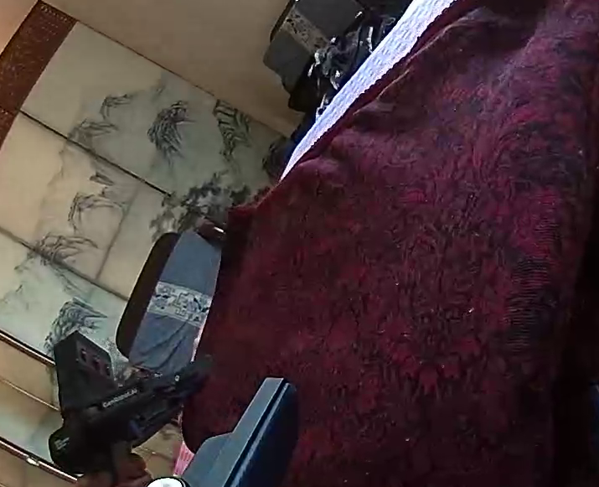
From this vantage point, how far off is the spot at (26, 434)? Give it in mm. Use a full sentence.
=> The distance between the lens and the spot at (26, 434) is 1944mm.
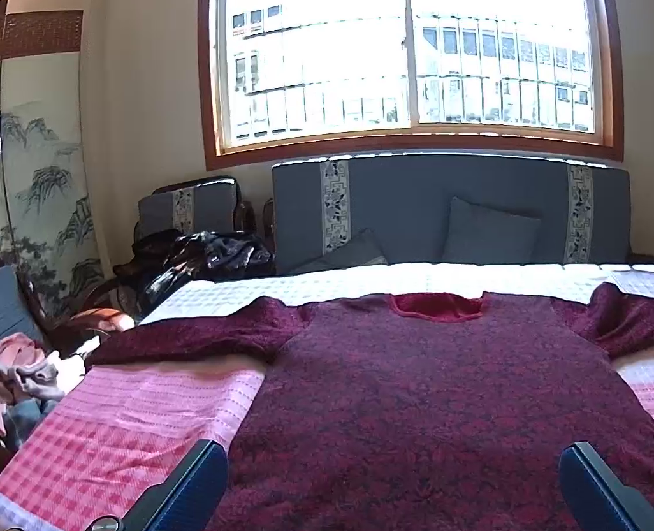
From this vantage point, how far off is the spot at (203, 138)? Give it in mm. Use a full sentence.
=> The distance between the lens and the spot at (203, 138) is 1782mm.
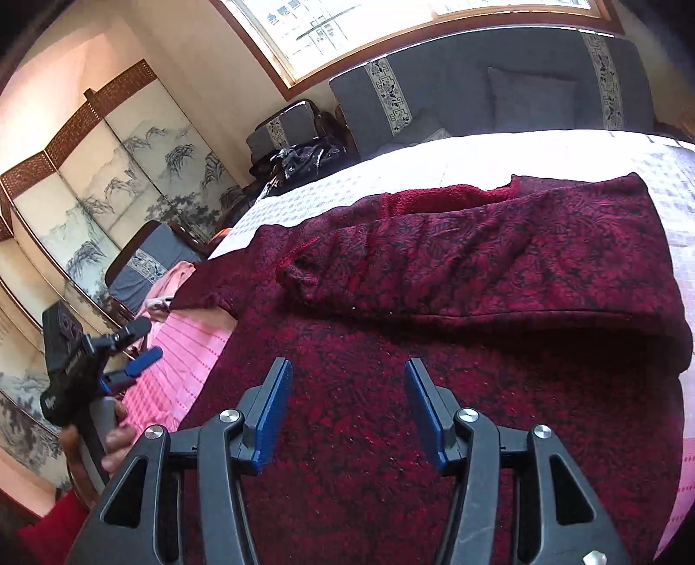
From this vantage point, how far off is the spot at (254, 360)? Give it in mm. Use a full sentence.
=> The distance between the lens and the spot at (254, 360) is 246mm.
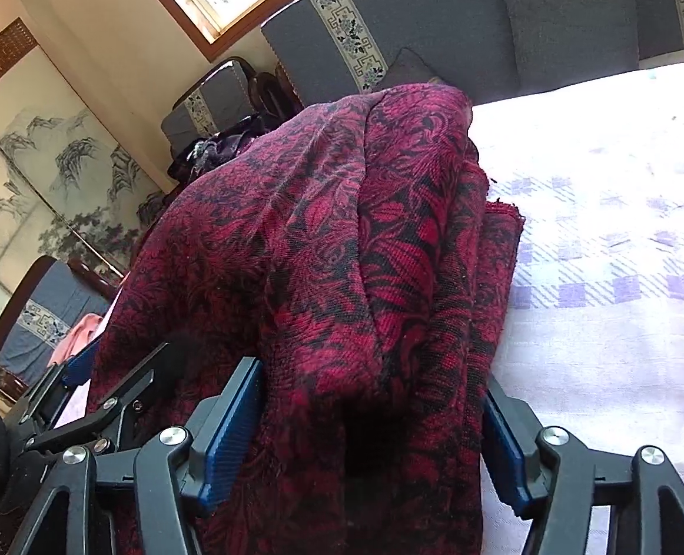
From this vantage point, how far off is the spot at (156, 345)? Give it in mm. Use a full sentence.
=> The distance between the lens and the spot at (156, 345) is 152mm.
